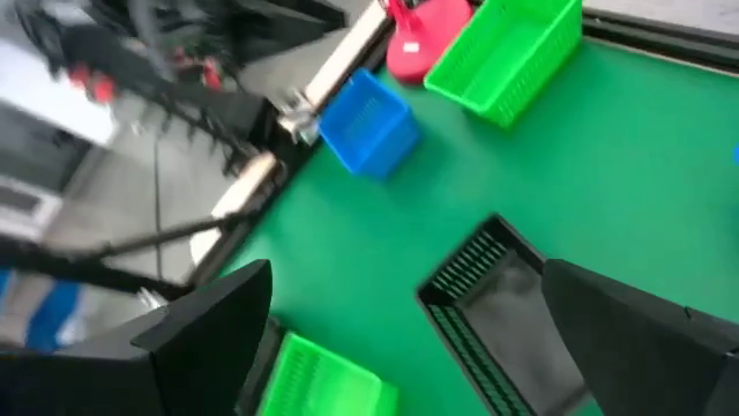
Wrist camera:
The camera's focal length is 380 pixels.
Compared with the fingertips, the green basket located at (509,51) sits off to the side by 0.160 m to the right.
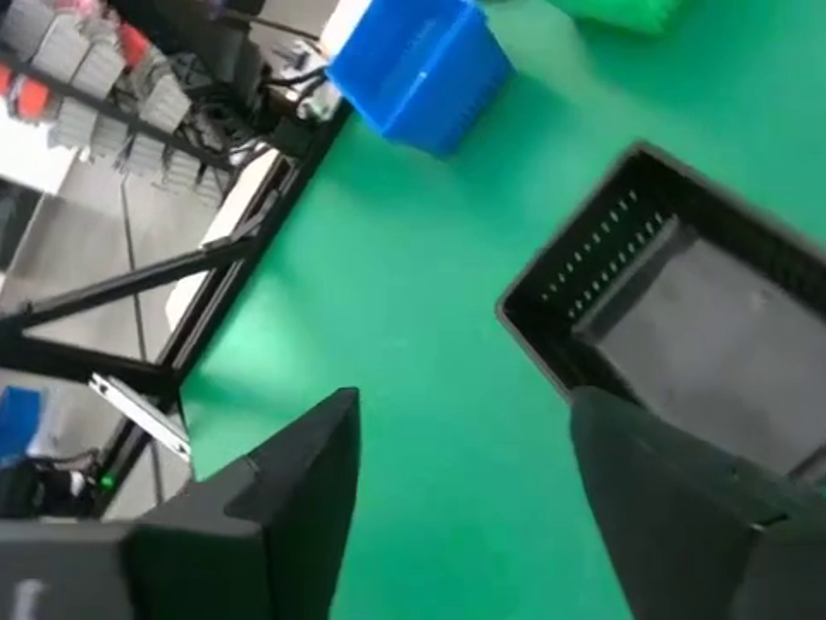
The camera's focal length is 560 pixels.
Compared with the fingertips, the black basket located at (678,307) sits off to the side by 0.128 m to the right.
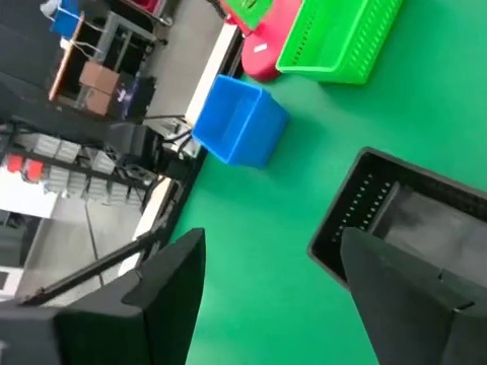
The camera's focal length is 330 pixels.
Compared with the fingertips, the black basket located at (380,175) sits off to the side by 0.117 m to the right.
